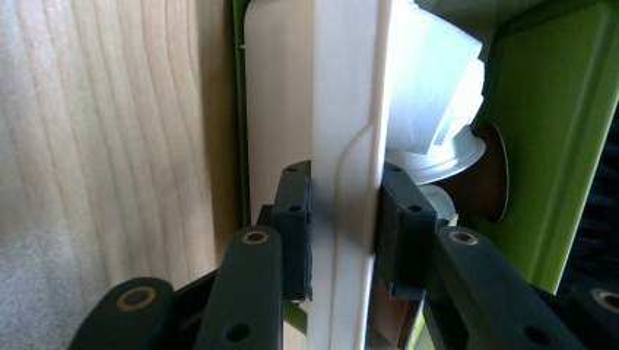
Determine whether the surface at 178,244 is positioned at a distance of less than 5 centimeters from the camera. (Y/N) Answer: N
Along the optical axis, what's the offset from the white bottle at pixel 440,80 to the green box wall at pixel 555,146? Use centimetres. Reply in plain English. Answer: The distance from the camera to the green box wall at pixel 555,146 exceeds that to the white bottle at pixel 440,80 by 2.6 centimeters.
how far away is the surface at 69,18 from the camera in this shot
Use centimetres. Reply in plain English. Answer: In camera coordinates, the surface at 69,18 has a depth of 6.3 centimeters.
quick q: the surface at 603,95 farther from cam than the surface at 73,165? (Y/N) Answer: Y
